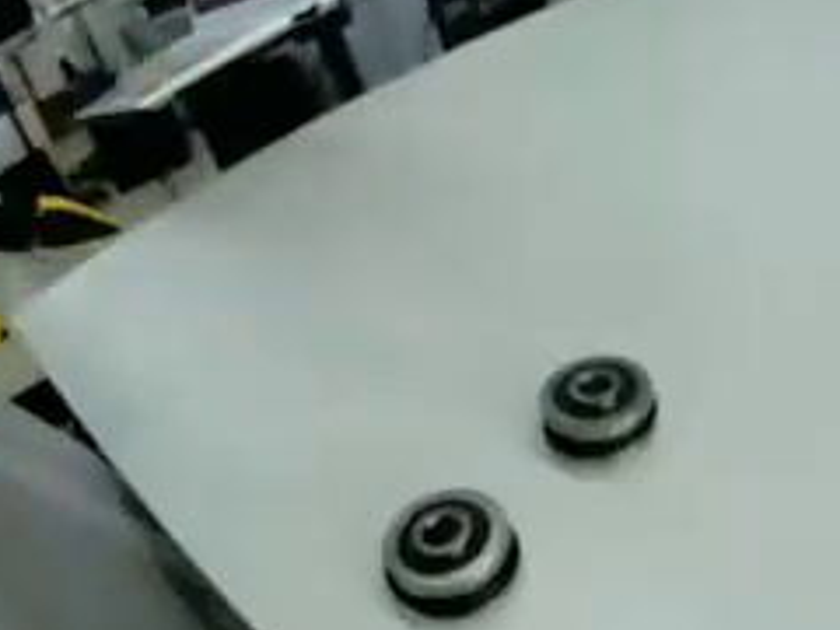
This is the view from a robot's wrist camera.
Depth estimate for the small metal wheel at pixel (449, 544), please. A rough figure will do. around 9in
